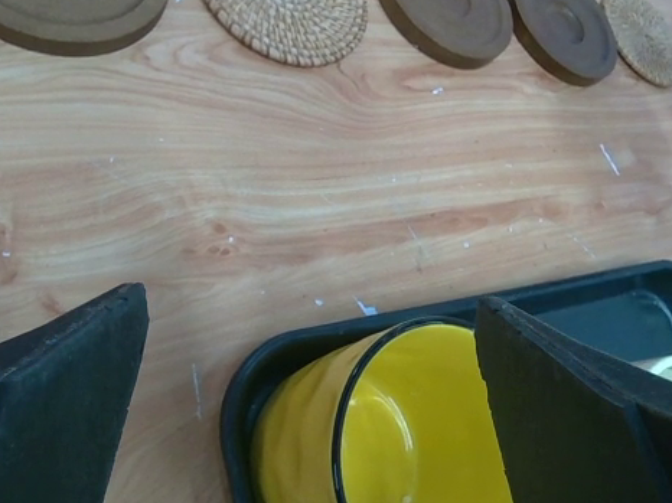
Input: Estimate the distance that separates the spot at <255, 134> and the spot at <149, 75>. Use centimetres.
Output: 6 centimetres.
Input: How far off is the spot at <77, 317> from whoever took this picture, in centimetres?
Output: 11 centimetres.
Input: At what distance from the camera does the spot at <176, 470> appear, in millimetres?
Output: 217 millimetres.
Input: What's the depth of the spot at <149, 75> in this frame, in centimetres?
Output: 26 centimetres.
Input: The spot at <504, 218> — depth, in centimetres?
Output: 35 centimetres.
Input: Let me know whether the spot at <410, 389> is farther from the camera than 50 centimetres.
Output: No.
